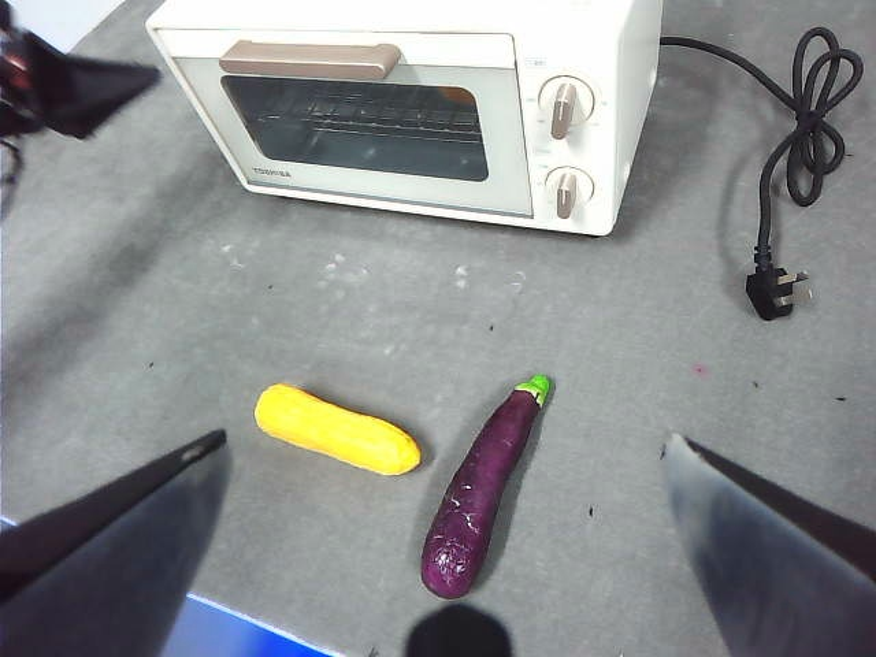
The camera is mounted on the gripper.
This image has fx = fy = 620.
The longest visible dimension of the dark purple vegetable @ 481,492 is 15cm.
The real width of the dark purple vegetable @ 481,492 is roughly 3cm.
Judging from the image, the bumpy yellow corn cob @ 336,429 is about 13cm long.
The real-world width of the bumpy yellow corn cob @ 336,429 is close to 3cm.
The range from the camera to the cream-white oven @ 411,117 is 47cm.
